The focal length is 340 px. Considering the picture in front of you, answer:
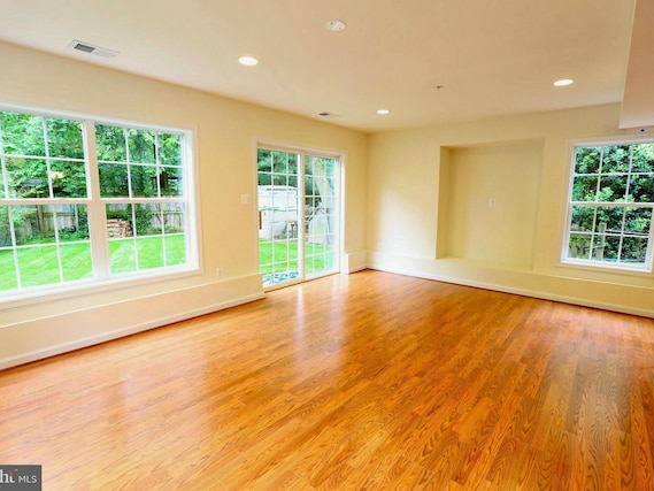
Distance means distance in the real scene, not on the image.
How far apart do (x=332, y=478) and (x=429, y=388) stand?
3.59 feet

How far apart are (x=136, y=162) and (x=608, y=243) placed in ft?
18.6

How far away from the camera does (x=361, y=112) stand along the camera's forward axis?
4.67 meters

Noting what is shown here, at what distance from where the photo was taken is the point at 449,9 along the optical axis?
2090mm

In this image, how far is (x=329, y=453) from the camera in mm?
1864

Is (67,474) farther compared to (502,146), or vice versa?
(502,146)

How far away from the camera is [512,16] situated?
216cm

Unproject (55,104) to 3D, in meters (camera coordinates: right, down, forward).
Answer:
(-2.26, -1.18, 2.87)

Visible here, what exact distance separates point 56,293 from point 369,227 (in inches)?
191

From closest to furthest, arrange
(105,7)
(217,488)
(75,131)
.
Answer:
(217,488) → (105,7) → (75,131)

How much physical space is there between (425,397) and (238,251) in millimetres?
2870

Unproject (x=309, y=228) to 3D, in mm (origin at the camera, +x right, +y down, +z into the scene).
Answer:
(-280, -281, 5612)

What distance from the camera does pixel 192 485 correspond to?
1.65 meters

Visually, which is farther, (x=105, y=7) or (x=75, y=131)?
(x=75, y=131)

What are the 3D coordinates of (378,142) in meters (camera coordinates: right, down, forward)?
(0.95, -1.89, 6.27)

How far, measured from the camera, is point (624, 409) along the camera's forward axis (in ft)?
7.41

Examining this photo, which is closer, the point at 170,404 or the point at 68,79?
the point at 170,404

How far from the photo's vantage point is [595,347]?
3.20 m

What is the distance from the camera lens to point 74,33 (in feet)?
8.09

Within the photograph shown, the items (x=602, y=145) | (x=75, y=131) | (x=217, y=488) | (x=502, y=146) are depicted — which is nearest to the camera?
(x=217, y=488)

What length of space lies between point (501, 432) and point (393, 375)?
838 millimetres

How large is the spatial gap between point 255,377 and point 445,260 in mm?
4033

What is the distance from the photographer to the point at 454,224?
19.6 feet
